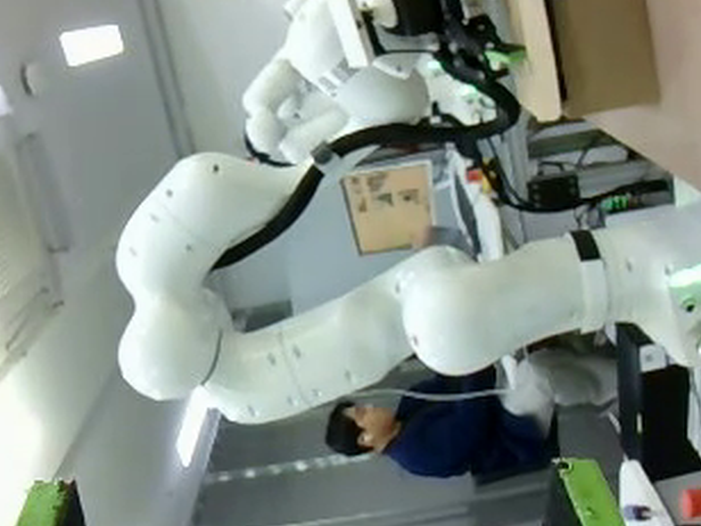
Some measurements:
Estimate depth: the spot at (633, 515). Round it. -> about 4 feet
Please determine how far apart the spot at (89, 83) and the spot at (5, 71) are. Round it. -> about 4 feet
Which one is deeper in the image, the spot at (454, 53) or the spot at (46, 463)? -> the spot at (46, 463)
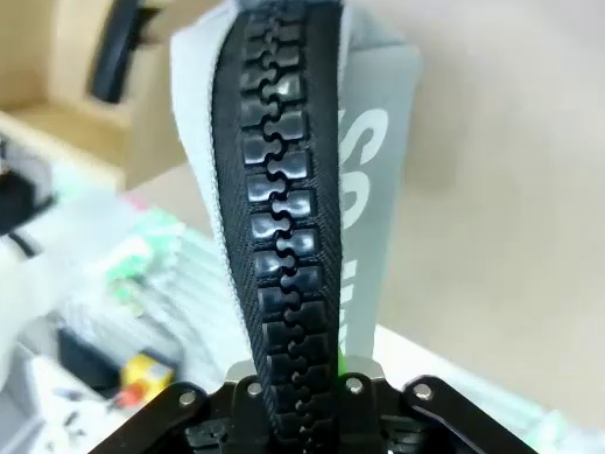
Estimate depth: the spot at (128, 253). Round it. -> about 2 feet
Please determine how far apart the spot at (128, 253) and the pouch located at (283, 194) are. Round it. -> about 2 feet
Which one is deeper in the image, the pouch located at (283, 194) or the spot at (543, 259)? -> the spot at (543, 259)
